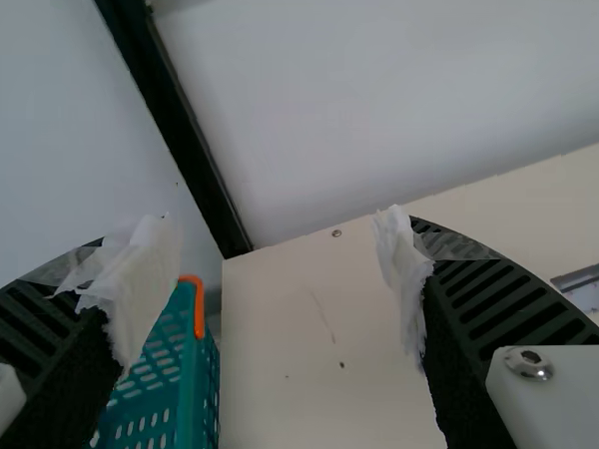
(1) How far does the camera sit from point (x=139, y=173)? Answer in centimeters.
Solution: 53.5 cm.
(2) Point (x=331, y=11) — depth? Answer in centimeters.
Solution: 45.7 cm.
(3) How far into the scene is point (x=333, y=41), counting from the camera? Answer in centimeters.
Solution: 47.7 cm.
(4) How far off is point (x=511, y=35) from whoever took this picture? Answer in centimeters.
Solution: 50.1 cm.
(5) camera to point (x=47, y=247) distance pls
Answer in centimeters.
Solution: 58.0 cm.
